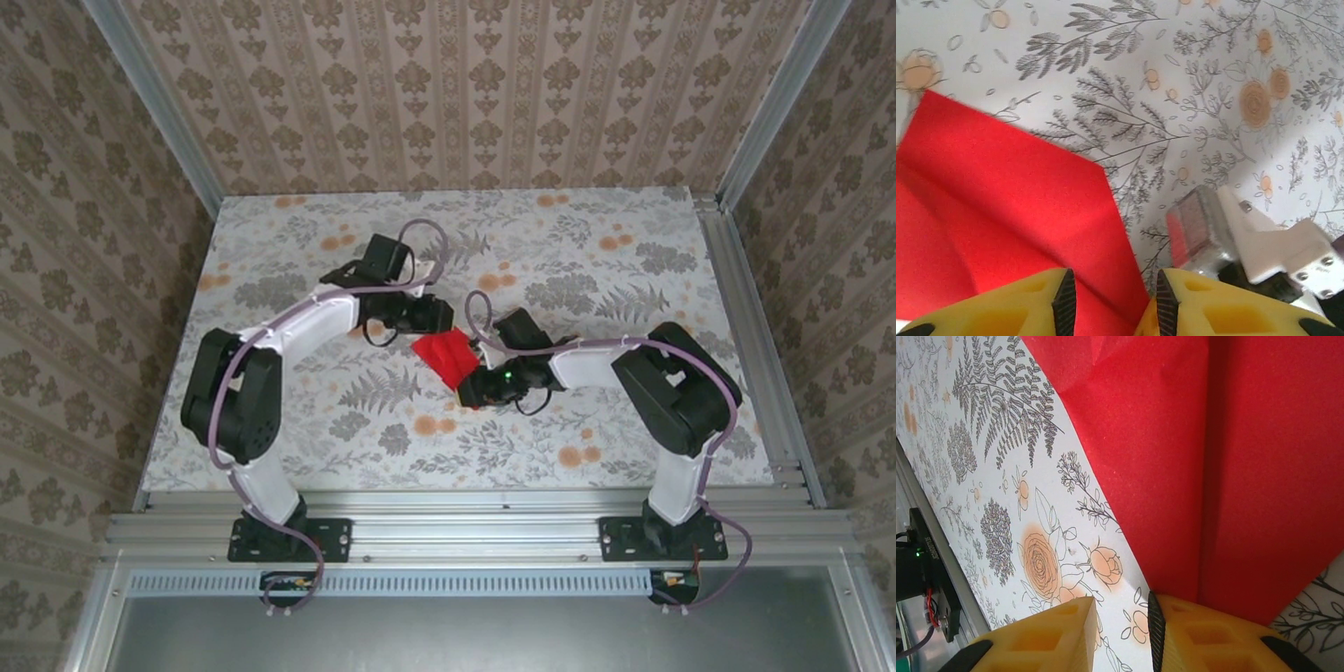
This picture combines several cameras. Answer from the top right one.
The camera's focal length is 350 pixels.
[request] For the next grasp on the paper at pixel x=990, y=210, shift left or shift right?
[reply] The answer is left.
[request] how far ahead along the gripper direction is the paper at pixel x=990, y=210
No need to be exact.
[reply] That'd be 7cm.
